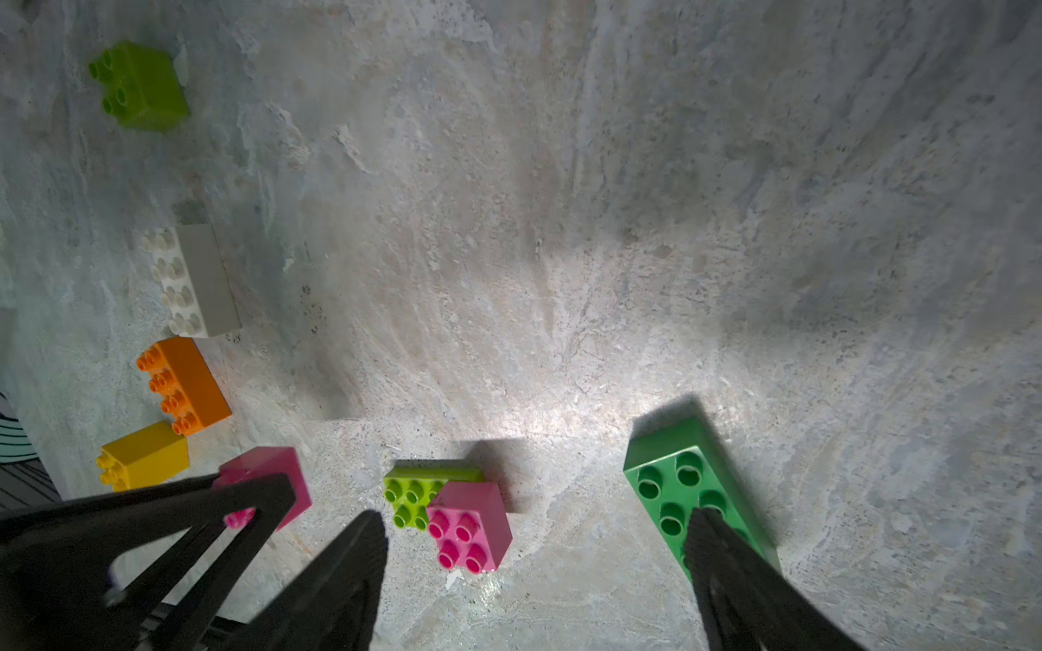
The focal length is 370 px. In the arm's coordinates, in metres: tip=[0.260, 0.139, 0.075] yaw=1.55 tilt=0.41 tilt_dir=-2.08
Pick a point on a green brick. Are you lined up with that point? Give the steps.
Green brick: pixel (674, 466)
Where the gripper would land: (594, 397)
Error right in the picture ≈ 0.035 m
Error up in the picture ≈ -0.011 m
Picture right, in the arm's axes = (cos(yaw), sin(yaw)) = (cos(1.55), sin(1.55)) = (0.021, 1.000)
Picture up, in the arm's axes = (-sin(yaw), cos(yaw)) = (-1.000, 0.021)
Move = error right · picture right + error up · picture up = 0.035 · (0.021, 1.000) + (-0.011) · (-1.000, 0.021) = (0.012, 0.035) m
Goal = tip + move = (0.260, 0.139) + (0.012, 0.035) = (0.272, 0.174) m
Length of the move = √(0.012² + 0.035²) = 0.037 m
Lined up (within 0.02 m)? 0.037 ≥ 0.02, so no
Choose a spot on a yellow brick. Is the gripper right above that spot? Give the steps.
Yellow brick: pixel (143, 457)
Where the gripper would land: (594, 397)
Error right in the picture ≈ -0.341 m
Error up in the picture ≈ -0.098 m
Picture right, in the arm's axes = (cos(yaw), sin(yaw)) = (cos(1.55), sin(1.55)) = (0.021, 1.000)
Picture up, in the arm's axes = (-sin(yaw), cos(yaw)) = (-1.000, 0.021)
Move = error right · picture right + error up · picture up = -0.341 · (0.021, 1.000) + (-0.098) · (-1.000, 0.021) = (0.091, -0.343) m
Goal = tip + move = (0.260, 0.139) + (0.091, -0.343) = (0.351, -0.204) m
Length of the move = √(0.091² + (-0.343)²) = 0.355 m
Lined up (within 0.02 m)? 0.355 ≥ 0.02, so no
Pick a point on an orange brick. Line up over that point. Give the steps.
Orange brick: pixel (182, 381)
Where the gripper would land: (594, 397)
Error right in the picture ≈ -0.280 m
Error up in the picture ≈ -0.032 m, ignoring height (the point only appears above the landing spot because of the viewpoint)
Picture right, in the arm's axes = (cos(yaw), sin(yaw)) = (cos(1.55), sin(1.55)) = (0.021, 1.000)
Picture up, in the arm's axes = (-sin(yaw), cos(yaw)) = (-1.000, 0.021)
Move = error right · picture right + error up · picture up = -0.280 · (0.021, 1.000) + (-0.032) · (-1.000, 0.021) = (0.026, -0.281) m
Goal = tip + move = (0.260, 0.139) + (0.026, -0.281) = (0.286, -0.142) m
Length of the move = √(0.026² + (-0.281)²) = 0.282 m
Lined up to begin with (within 0.02 m)? 0.282 ≥ 0.02, so no
